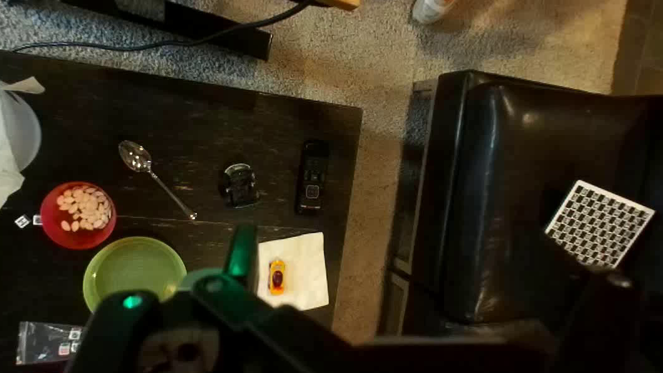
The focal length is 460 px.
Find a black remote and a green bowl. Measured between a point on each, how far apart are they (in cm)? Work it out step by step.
Black remote: at (314, 149), depth ~ 92.5 cm
Green bowl: at (135, 264), depth ~ 87.7 cm
Gap in the image plane ~ 40.8 cm
Depth gap = 92.5 - 87.7 = 4.8 cm
Total distance = sqrt(gap in the image plane**2 + depth gap**2) = sqrt(40.8**2 + 4.8**2) = 41.1 cm
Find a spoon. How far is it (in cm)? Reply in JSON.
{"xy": [135, 156], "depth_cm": 84.4}
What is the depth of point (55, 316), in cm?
85.4
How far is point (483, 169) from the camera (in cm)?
108.3
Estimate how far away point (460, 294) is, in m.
1.125
